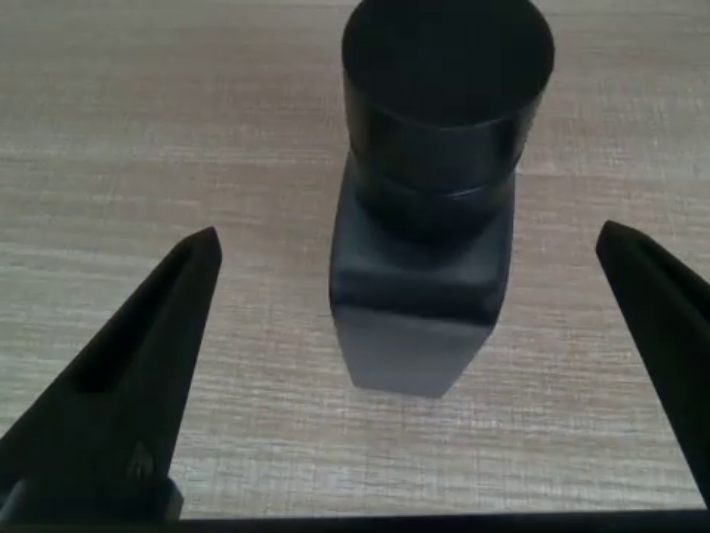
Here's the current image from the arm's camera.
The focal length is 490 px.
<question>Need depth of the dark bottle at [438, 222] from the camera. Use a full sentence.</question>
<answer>The estimated depth of the dark bottle at [438, 222] from the camera is 0.082m.</answer>
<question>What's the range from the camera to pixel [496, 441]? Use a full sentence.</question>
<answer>The picture puts pixel [496, 441] at a depth of 0.166m.</answer>
